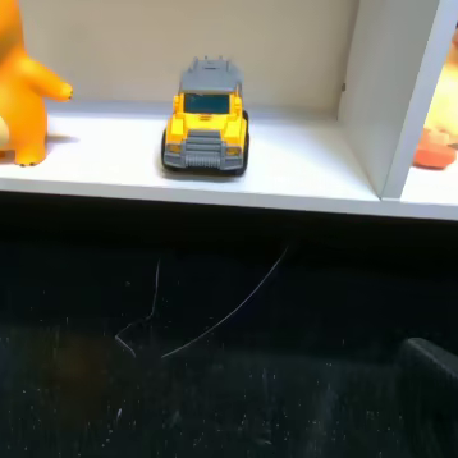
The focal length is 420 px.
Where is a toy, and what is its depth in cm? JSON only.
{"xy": [204, 142], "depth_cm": 28.6}
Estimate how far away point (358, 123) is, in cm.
34.8
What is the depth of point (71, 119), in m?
0.425
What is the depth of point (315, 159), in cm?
33.6
